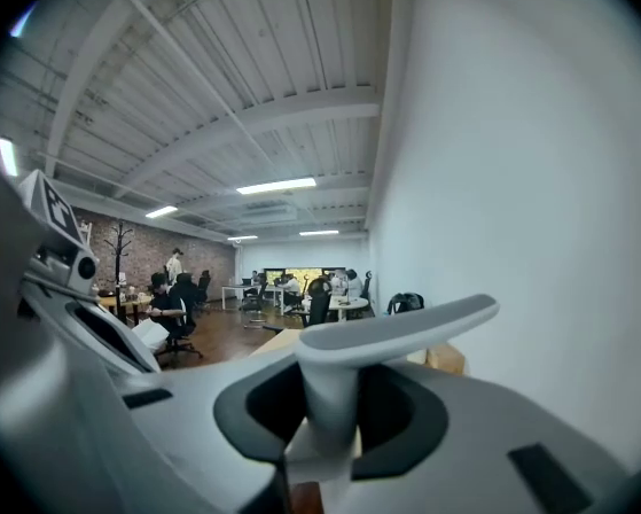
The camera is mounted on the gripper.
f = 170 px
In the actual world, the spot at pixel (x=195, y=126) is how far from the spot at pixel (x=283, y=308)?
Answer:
My estimate is 425.4 cm.
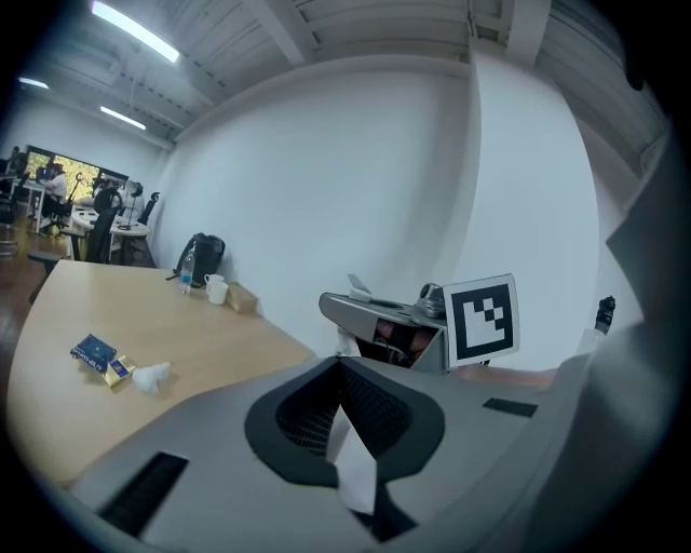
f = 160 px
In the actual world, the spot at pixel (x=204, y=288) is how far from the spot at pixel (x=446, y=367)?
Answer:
My estimate is 113.2 cm.
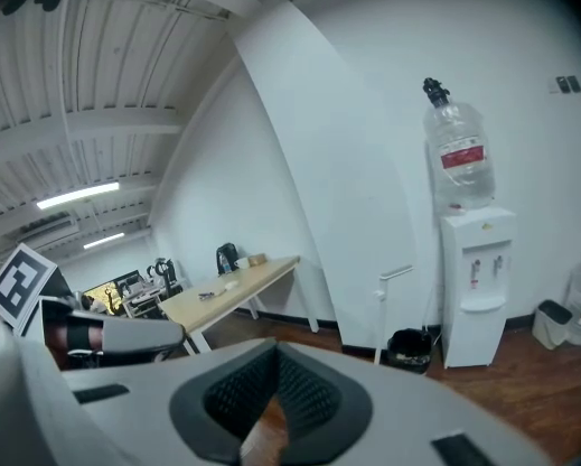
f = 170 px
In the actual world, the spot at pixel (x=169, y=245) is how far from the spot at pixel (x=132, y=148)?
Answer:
My estimate is 249.5 cm.
